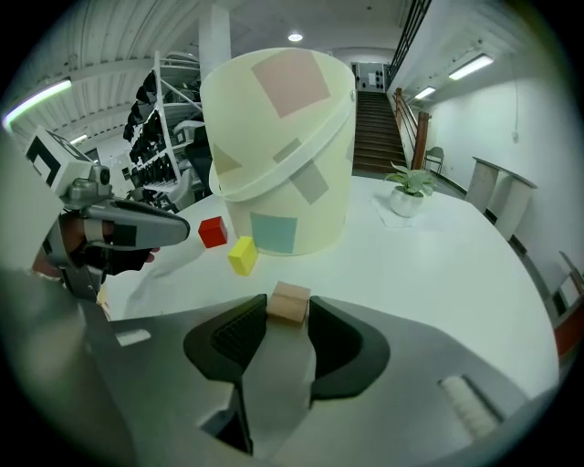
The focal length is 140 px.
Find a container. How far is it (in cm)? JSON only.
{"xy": [277, 150], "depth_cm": 9.0}
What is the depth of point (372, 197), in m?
0.26
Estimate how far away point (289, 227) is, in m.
0.13
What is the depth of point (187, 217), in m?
0.26
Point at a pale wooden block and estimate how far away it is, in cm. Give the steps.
Position in the image: (289, 302)
Opposite edges: (284, 318), (293, 284)
Size in pixels = √((293 - 284)² + (318 - 284)²) = 35 px
Actual size ≈ 2.7 cm
Depth = focal length × actual size / size in pixels = 140 × 2.7 / 35 = 10.8 cm
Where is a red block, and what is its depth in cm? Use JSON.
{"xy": [212, 232], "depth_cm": 16.2}
